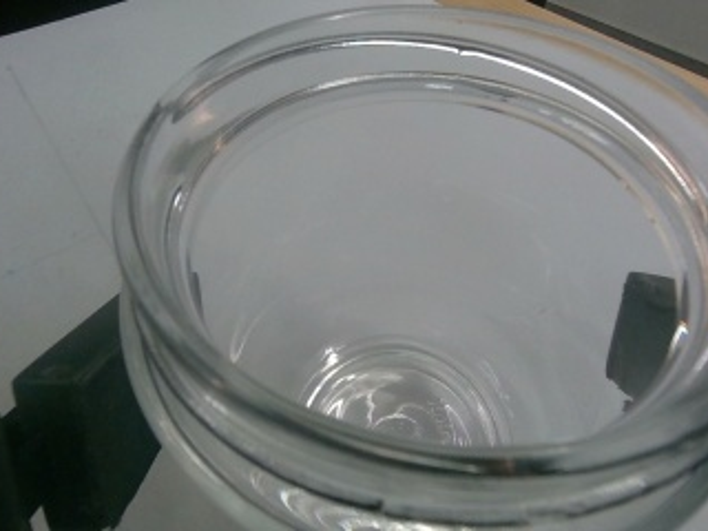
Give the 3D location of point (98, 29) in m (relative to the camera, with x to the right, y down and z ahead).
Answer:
(-0.191, -0.176, 0.360)

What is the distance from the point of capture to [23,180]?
0.857ft

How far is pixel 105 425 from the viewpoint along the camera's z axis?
0.215 feet

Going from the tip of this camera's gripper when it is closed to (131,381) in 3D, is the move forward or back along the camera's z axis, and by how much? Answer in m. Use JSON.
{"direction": "back", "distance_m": 0.041}

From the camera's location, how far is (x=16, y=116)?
0.977 feet

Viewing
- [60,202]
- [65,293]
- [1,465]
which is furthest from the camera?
[60,202]

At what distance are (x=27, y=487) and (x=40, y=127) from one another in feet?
0.970

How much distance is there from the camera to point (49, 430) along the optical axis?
61mm

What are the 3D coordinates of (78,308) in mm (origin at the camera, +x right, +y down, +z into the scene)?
(-119, 19, 209)

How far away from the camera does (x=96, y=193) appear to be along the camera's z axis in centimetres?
25.3

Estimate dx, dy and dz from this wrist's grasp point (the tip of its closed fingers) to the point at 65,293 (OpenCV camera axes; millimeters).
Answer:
(-139, 4, 102)

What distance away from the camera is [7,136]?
0.938 feet

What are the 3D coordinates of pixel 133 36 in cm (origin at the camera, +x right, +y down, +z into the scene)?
(-16.2, -16.8, 35.4)

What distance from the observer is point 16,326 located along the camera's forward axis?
0.204 m

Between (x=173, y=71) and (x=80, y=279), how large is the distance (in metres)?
0.174

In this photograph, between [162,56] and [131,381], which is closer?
[131,381]

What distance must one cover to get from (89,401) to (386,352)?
12.6 cm

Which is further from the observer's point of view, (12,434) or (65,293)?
(65,293)

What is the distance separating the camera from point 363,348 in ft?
0.586

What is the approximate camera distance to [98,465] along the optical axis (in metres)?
0.064

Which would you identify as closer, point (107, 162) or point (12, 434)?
point (12, 434)

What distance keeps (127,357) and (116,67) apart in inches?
12.78

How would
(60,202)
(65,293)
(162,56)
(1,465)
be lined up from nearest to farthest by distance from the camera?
1. (1,465)
2. (65,293)
3. (60,202)
4. (162,56)

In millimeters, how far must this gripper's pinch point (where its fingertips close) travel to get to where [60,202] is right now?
217

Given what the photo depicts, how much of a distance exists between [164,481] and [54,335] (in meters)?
0.084

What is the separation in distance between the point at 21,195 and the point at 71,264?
0.211ft
